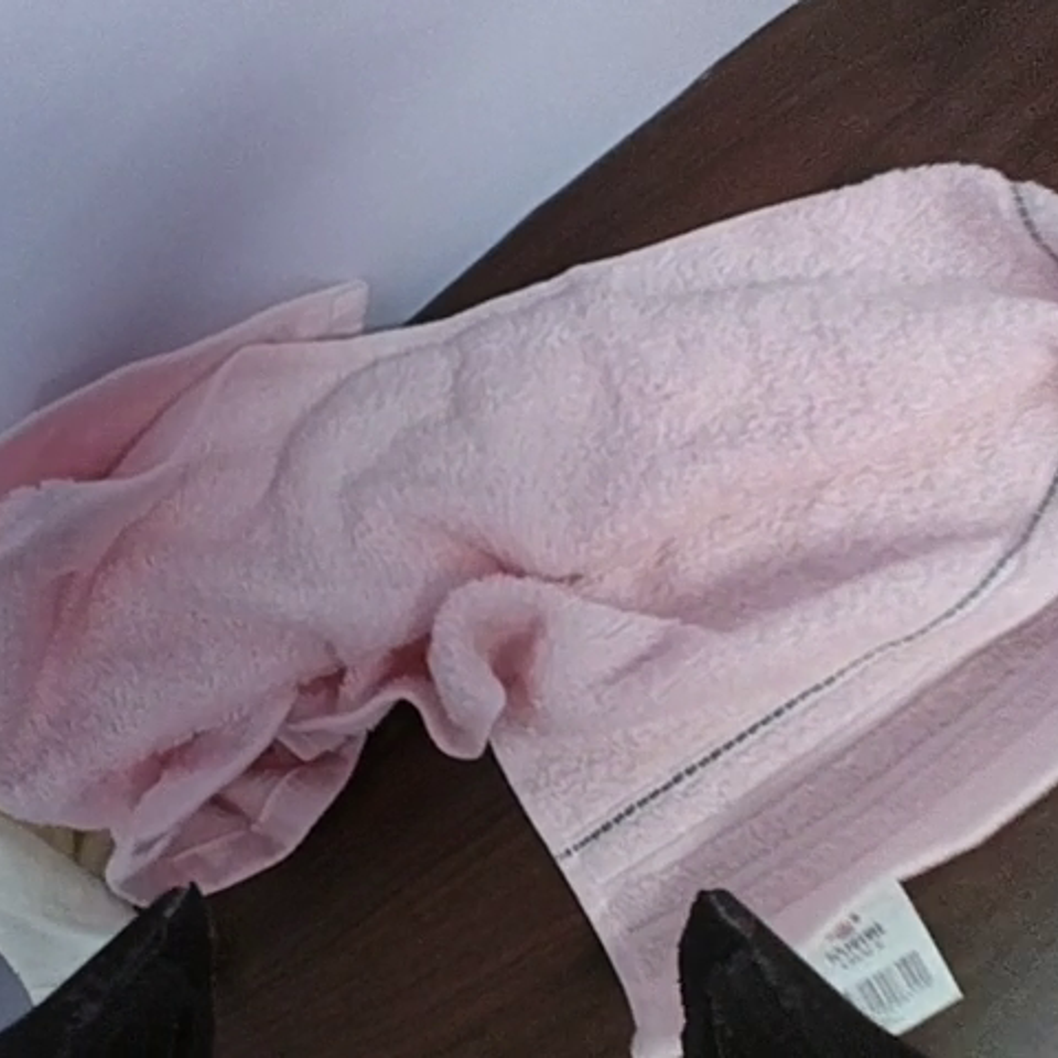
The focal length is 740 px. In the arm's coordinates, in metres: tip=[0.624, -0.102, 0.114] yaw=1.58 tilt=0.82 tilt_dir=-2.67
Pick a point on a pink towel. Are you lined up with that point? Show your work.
Pink towel: pixel (730, 527)
Spot straight below the gripper: (602, 860)
Offset right in the image ~ 0.037 m
Offset up in the image ~ 0.077 m
Image right, in the arm's axes = (cos(yaw), sin(yaw)) = (cos(1.58), sin(1.58)) = (-0.009, 1.000)
Image up, in the arm's axes = (-sin(yaw), cos(yaw)) = (-1.000, -0.009)
Move = offset right * image right + offset up * image up = 0.037 * (-0.009, 1.000) + 0.077 * (-1.000, -0.009) = (-0.077, 0.036) m
New position = tip + move = (0.624, -0.102) + (-0.077, 0.036) = (0.547, -0.066) m
Distance to move = sqrt((-0.077)**2 + 0.036**2) = 0.085 m
Lined up (within 0.02 m)? 0.085 >= 0.02, so no
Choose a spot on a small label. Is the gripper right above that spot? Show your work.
Small label: pixel (882, 957)
Spot straight below the gripper: (602, 860)
Offset right in the image ~ 0.070 m
Offset up in the image ~ -0.028 m
Image right, in the arm's axes = (cos(yaw), sin(yaw)) = (cos(1.58), sin(1.58)) = (-0.009, 1.000)
Image up, in the arm's axes = (-sin(yaw), cos(yaw)) = (-1.000, -0.009)
Move = offset right * image right + offset up * image up = 0.070 * (-0.009, 1.000) + (-0.028) * (-1.000, -0.009) = (0.027, 0.070) m
New position = tip + move = (0.624, -0.102) + (0.027, 0.070) = (0.651, -0.032) m
Distance to move = sqrt(0.027**2 + 0.070**2) = 0.075 m
Lined up (within 0.02 m)? 0.075 >= 0.02, so no
